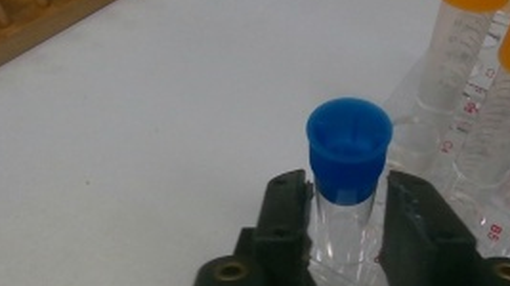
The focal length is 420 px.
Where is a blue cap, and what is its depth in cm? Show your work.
Position in the image: (348, 128)
Opposite edges: (310, 151), (384, 151)
Size in the image = 384 - 310 = 74 px
True size ≈ 1.2 cm
Depth = focal length × true size / size in the image = 420 × 1.2 / 74 = 6.8 cm
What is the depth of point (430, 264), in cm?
7.2
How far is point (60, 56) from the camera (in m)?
0.277
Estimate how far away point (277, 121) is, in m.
0.245
